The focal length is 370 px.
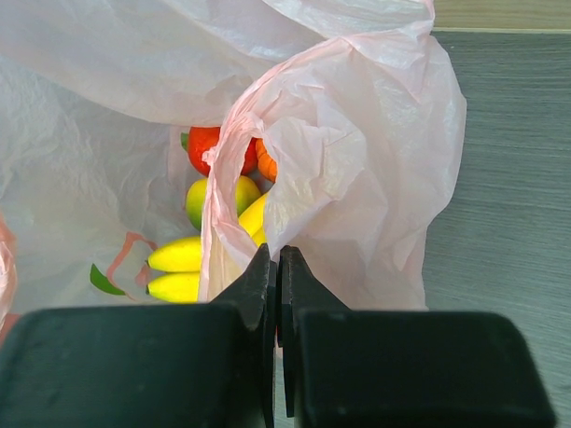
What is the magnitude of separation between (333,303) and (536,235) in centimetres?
29.2

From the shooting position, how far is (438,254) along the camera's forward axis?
1.070ft

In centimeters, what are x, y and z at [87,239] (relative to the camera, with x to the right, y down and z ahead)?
(-16.9, 2.1, 31.2)

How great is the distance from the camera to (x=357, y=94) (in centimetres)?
16.2

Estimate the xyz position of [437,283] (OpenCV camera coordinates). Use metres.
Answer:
(0.135, 0.061, 0.322)

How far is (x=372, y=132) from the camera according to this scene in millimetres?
164

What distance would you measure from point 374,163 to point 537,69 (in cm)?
26.8

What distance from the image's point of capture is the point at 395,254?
178 millimetres

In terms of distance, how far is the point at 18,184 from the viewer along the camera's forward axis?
25.7 centimetres

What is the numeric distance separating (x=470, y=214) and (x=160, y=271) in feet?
0.974

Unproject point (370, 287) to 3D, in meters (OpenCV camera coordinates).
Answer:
(0.040, 0.035, 0.172)

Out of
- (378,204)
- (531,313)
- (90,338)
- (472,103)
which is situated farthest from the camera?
(472,103)

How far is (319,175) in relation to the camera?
0.152 metres

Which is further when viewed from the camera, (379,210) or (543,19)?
(543,19)

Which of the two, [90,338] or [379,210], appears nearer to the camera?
[90,338]

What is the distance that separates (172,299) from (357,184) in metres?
0.253

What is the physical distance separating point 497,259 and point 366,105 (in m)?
0.223

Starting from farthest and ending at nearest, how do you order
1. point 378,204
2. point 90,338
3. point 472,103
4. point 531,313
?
1. point 472,103
2. point 531,313
3. point 378,204
4. point 90,338

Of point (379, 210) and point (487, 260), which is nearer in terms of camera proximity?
point (379, 210)

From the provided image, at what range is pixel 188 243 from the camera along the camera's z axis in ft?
1.122

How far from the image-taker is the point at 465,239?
320mm

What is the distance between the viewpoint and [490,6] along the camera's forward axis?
315 mm

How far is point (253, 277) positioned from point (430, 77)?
0.122 m
